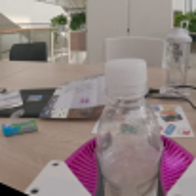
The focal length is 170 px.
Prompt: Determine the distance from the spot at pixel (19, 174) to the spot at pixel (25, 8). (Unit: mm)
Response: 4141mm

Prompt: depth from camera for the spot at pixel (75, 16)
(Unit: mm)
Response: 2835mm

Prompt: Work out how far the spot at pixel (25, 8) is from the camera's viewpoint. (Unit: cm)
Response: 331.4cm

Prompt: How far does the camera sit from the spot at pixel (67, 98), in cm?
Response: 48.6cm

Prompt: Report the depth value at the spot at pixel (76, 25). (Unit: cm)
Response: 289.6cm

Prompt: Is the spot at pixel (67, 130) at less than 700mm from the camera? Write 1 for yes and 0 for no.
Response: 1

